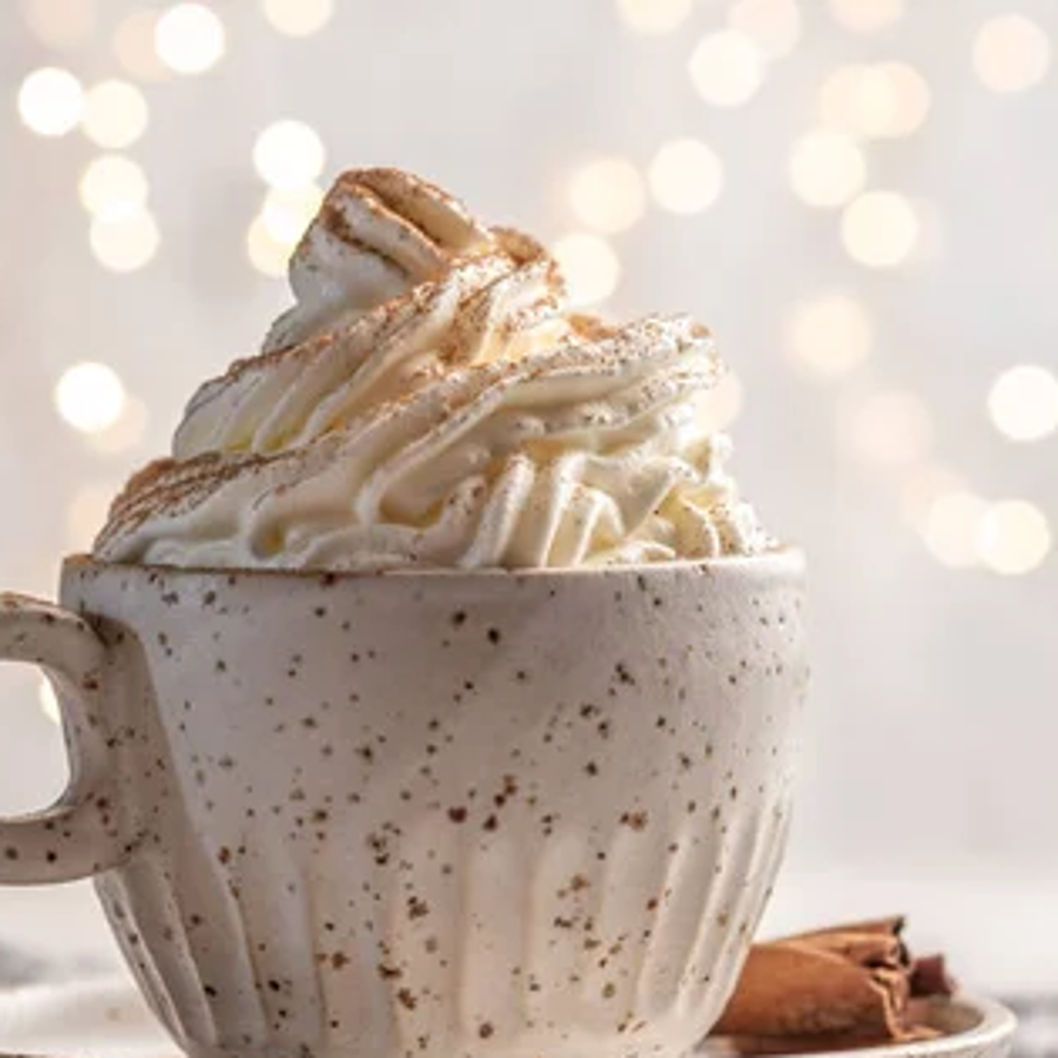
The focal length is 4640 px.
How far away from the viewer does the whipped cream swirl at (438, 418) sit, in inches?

23.5 inches.

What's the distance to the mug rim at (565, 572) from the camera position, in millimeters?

587 millimeters.

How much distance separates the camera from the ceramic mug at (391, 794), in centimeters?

58.8 centimeters.

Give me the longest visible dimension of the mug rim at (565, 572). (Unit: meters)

0.099 meters.

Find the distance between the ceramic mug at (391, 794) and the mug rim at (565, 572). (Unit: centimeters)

3.6 centimeters.

